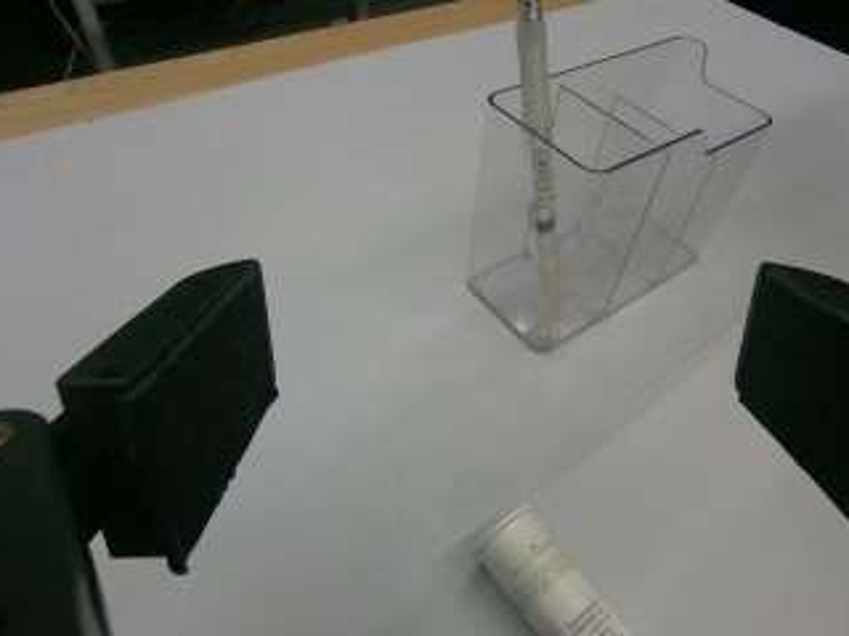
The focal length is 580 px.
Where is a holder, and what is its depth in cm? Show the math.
Location: (630, 99)
Edges: (471, 255), (726, 93)
Apparent size = sqrt((726 - 471)^2 + (255 - 93)^2) = 302 px
Real size ≈ 14.6 cm
Depth = focal length * real size / apparent size = 580 * 14.6 / 302 = 28.0 cm
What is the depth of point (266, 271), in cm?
29.3
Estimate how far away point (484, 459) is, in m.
0.23
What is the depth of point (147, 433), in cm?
6.7
